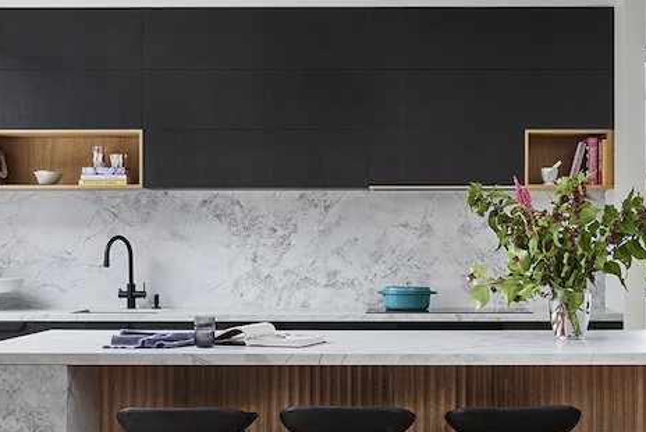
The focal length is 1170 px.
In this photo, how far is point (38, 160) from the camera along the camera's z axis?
6.93 metres

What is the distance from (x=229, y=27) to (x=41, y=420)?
3.21 meters

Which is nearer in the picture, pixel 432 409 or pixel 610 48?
pixel 432 409

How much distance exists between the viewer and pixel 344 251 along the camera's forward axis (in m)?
6.90

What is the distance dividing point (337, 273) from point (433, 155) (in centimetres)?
94

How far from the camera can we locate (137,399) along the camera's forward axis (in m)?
4.19

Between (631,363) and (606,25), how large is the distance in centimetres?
315

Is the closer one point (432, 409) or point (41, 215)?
point (432, 409)

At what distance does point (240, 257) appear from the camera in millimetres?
6922

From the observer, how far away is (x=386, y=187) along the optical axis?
6519 millimetres

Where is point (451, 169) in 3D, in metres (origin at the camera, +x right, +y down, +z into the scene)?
(0.72, -0.26, 6.51)

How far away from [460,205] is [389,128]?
0.67 m

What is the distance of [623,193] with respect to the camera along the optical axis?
20.6ft

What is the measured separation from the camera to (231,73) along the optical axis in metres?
6.56

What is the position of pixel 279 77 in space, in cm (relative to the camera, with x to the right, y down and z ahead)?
(-24, -77, 655)

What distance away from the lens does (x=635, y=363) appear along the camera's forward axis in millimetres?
3739

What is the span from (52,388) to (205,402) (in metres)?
0.56

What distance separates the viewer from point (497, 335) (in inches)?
173

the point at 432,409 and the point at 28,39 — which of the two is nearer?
the point at 432,409

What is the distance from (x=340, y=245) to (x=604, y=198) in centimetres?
154

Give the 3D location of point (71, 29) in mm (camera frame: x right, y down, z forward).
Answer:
(-1413, -1045, 6612)
